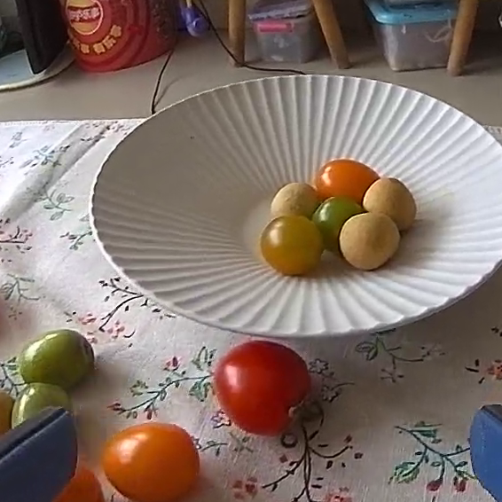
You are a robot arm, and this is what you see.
Could you estimate how far the white ribbed bowl near <182, 192> is from the camera? Report lengths in centimetres.
approx. 34.1cm
Could you estimate how far the orange tomato near <152, 464> is from the camera? Report lengths in centimetres.
approx. 22.2cm
Could you estimate how far the small red tomato near <261, 380> is from the camera? Report lengths in centimetres.
approx. 24.2cm
